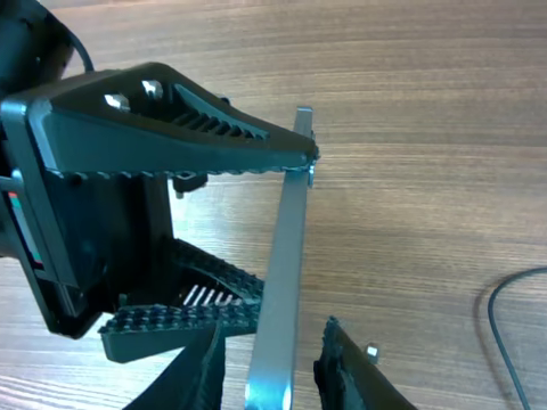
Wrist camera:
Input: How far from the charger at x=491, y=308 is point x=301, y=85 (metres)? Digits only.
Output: 0.305
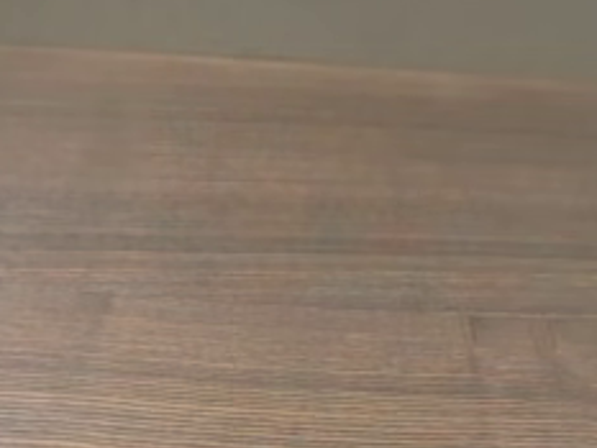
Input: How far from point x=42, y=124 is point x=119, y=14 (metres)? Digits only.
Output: 0.128
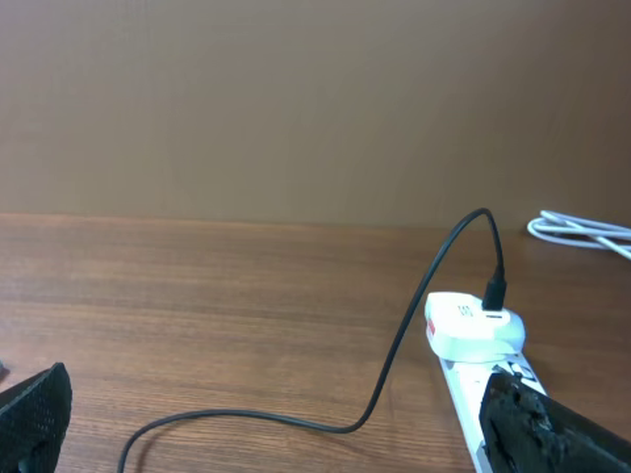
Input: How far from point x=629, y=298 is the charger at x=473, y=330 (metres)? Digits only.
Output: 0.278
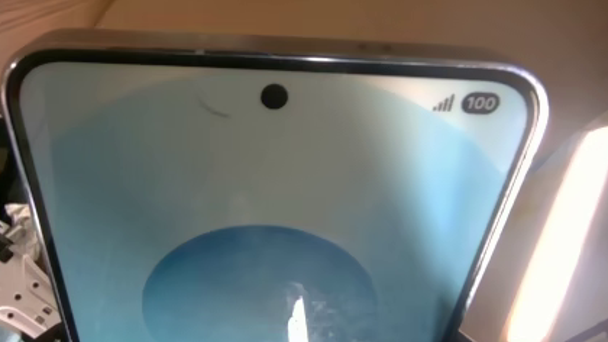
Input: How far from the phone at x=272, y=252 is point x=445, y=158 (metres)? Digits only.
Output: 0.029
